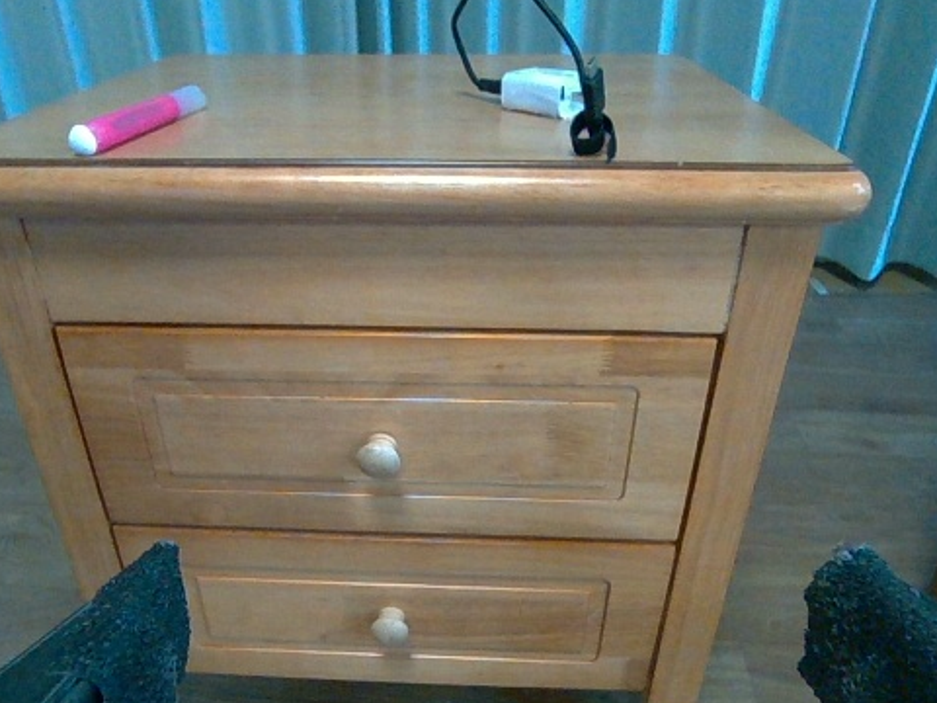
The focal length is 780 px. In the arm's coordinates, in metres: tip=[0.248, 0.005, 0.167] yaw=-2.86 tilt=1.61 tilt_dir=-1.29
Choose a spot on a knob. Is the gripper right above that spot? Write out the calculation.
Knob: pixel (377, 459)
Spot straight below the gripper: below the picture
Offset right in the picture ≈ -0.040 m
Offset up in the picture ≈ 0.296 m
Picture right, in the arm's axes = (cos(yaw), sin(yaw)) = (cos(-2.86), sin(-2.86)) = (-0.961, -0.278)
Picture up, in the arm's axes = (-sin(yaw), cos(yaw)) = (0.278, -0.961)
Move = offset right × picture right + offset up × picture up = -0.040 × (-0.961, -0.278) + 0.296 × (0.278, -0.961) = (0.121, -0.273) m
Target = tip + move = (0.248, 0.005) + (0.121, -0.273) = (0.369, -0.268) m
Distance to move = √(0.121² + (-0.273)²) = 0.299 m
Lined up (within 0.02 m)? 0.299 ≥ 0.02, so no
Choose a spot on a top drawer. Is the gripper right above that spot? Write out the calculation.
Top drawer: pixel (529, 276)
Spot straight below the gripper: below the picture
Offset right in the picture ≈ 0.044 m
Offset up in the picture ≈ 0.303 m
Picture right, in the arm's axes = (cos(yaw), sin(yaw)) = (cos(-2.86), sin(-2.86)) = (-0.961, -0.278)
Picture up, in the arm's axes = (-sin(yaw), cos(yaw)) = (0.278, -0.961)
Move = offset right × picture right + offset up × picture up = 0.044 × (-0.961, -0.278) + 0.303 × (0.278, -0.961) = (0.042, -0.303) m
Target = tip + move = (0.248, 0.005) + (0.042, -0.303) = (0.290, -0.298) m
Distance to move = √(0.042² + (-0.303)²) = 0.306 m
Lined up (within 0.02 m)? 0.306 ≥ 0.02, so no
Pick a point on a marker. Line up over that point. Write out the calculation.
Marker: pixel (108, 129)
Spot straight below the gripper: below the picture
Offset right in the picture ≈ -0.170 m
Offset up in the picture ≈ 0.331 m
Picture right, in the arm's axes = (cos(yaw), sin(yaw)) = (cos(-2.86), sin(-2.86)) = (-0.961, -0.278)
Picture up, in the arm's axes = (-sin(yaw), cos(yaw)) = (0.278, -0.961)
Move = offset right × picture right + offset up × picture up = -0.170 × (-0.961, -0.278) + 0.331 × (0.278, -0.961) = (0.255, -0.271) m
Target = tip + move = (0.248, 0.005) + (0.255, -0.271) = (0.503, -0.266) m
Distance to move = √(0.255² + (-0.271)²) = 0.372 m
Lined up before the move (within 0.02 m)? 0.372 ≥ 0.02, so no
